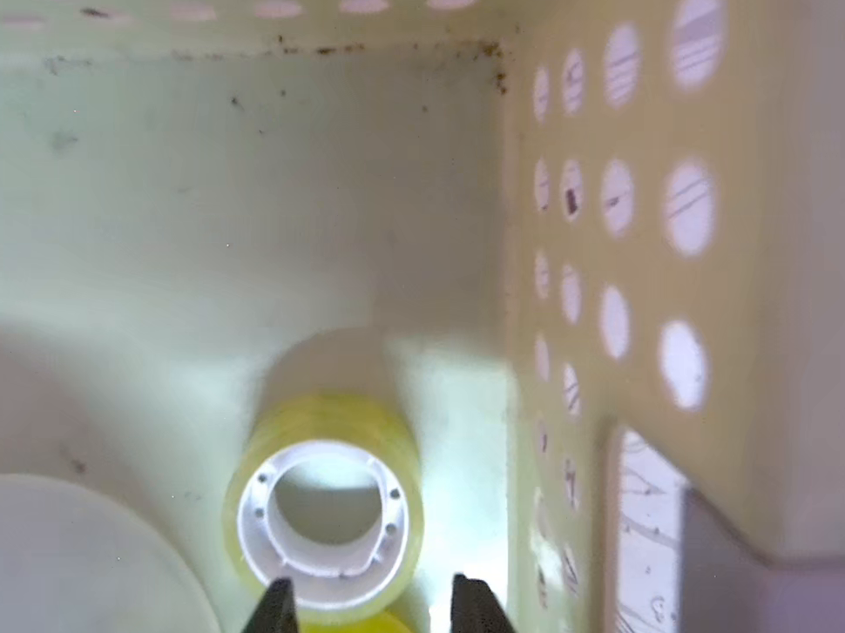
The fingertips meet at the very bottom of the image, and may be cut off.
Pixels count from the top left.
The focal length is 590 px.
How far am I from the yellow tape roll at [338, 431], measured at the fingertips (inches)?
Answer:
1.4 in
